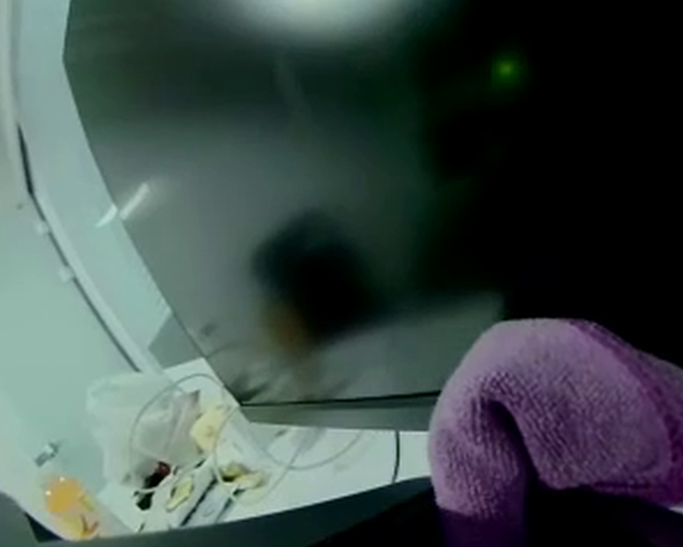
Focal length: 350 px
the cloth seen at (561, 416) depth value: 0.062 m
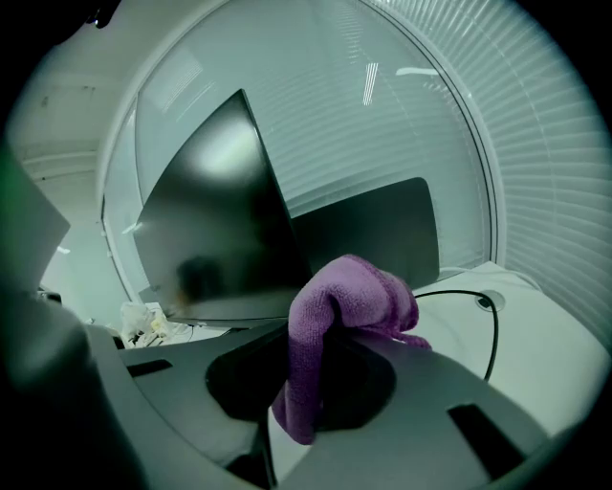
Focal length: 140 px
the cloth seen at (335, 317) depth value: 0.082 m
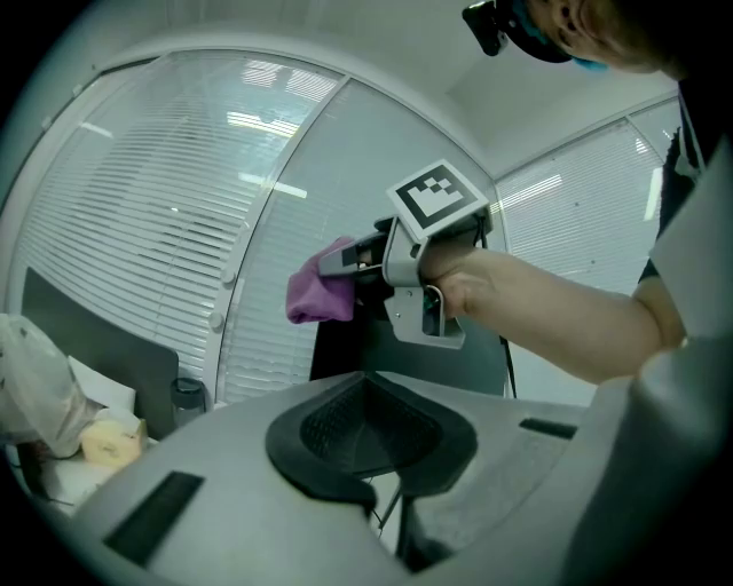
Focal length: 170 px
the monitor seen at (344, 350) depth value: 0.243 m
